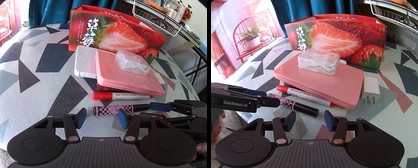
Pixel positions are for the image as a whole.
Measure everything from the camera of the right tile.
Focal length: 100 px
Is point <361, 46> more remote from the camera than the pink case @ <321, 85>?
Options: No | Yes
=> Yes
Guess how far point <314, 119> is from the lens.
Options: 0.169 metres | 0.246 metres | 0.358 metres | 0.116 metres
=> 0.169 metres
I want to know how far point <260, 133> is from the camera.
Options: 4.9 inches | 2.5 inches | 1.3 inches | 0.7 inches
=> 2.5 inches
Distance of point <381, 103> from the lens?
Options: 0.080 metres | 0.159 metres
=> 0.159 metres
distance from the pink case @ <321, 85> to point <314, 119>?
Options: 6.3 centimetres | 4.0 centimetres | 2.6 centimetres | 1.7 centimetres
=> 6.3 centimetres
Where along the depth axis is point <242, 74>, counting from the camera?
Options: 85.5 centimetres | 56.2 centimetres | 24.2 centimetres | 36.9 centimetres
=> 36.9 centimetres
